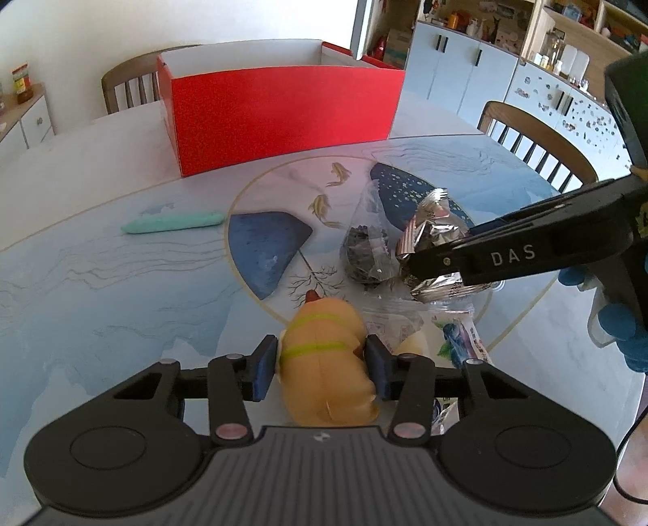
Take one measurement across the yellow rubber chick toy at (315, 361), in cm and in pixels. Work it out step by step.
Real size ≈ 3.9 cm
Endpoints: (278, 367), (362, 354)
Size in pixels = √((362 − 278)² + (367 − 354)²) = 85 px
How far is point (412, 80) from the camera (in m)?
2.176
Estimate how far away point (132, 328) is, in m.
0.171
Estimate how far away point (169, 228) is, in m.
0.231
